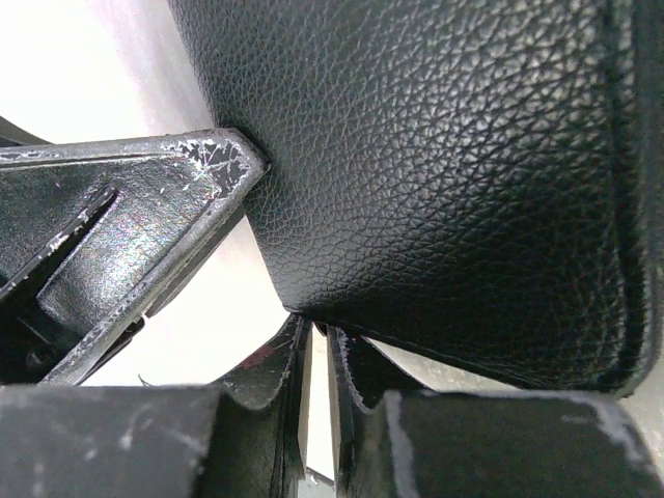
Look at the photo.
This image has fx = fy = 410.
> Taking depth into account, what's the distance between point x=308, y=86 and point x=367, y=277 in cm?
4.7 centimeters.
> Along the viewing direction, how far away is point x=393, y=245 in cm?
9.3 centimeters.
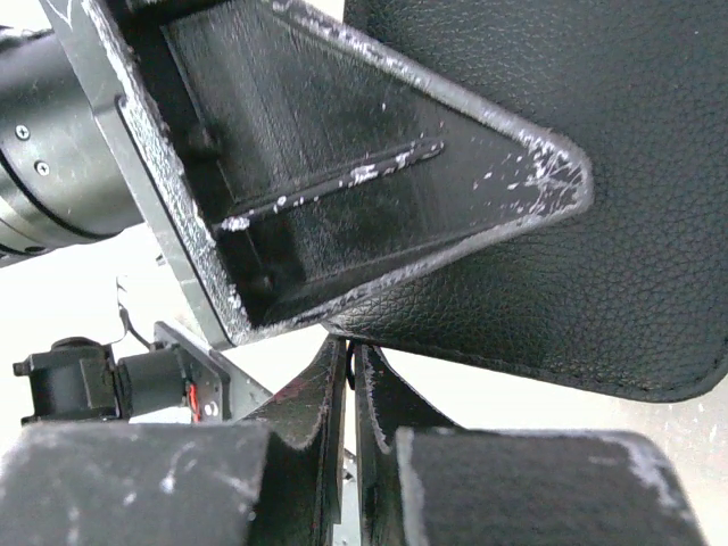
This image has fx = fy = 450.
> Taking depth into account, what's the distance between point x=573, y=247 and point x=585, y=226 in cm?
0.6 centimeters.
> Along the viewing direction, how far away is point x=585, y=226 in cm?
11.8 centimeters.
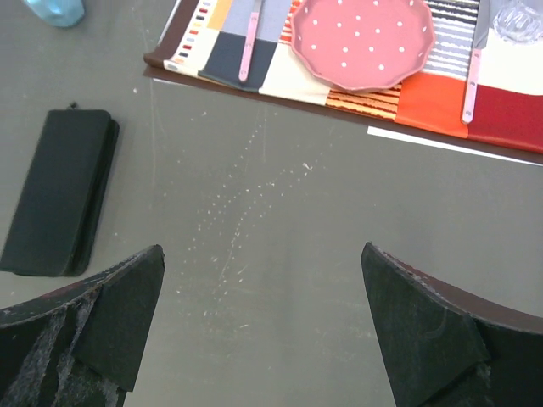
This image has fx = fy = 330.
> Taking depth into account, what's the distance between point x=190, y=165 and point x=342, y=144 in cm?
20.1 centimeters.
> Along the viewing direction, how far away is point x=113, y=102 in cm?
47.5 centimeters.
